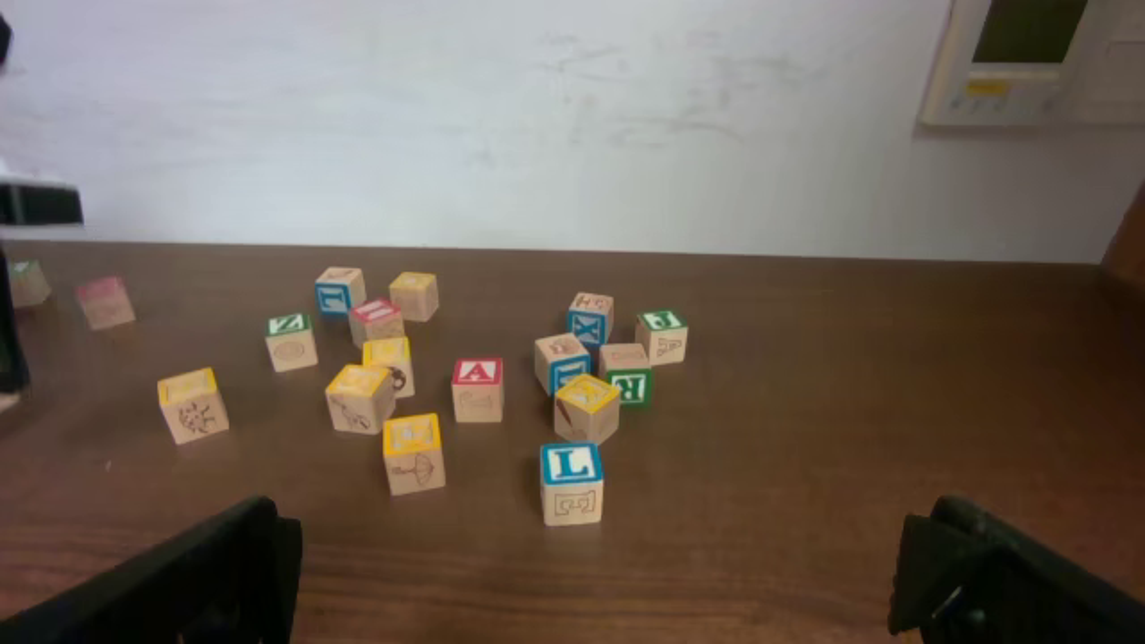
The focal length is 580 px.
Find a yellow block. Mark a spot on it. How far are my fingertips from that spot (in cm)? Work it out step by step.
Where the fingertips would meet: pixel (566, 533), depth ≈ 9.5 cm
Yellow block: pixel (412, 435), depth ≈ 32.1 cm
Forward = object depth − fingertip depth = 32.1 − 9.5 = 22.6 cm
Right of the fingertips ≈ -8.6 cm
Down from the fingertips ≈ 2.9 cm
Straight-line distance = √(forward² + right² + down²) = √(22.6² + (-8.6)² + 2.9²) = 24.4 cm
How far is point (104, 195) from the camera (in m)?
0.61
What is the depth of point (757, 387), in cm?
41.9
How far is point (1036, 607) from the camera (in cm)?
6.5
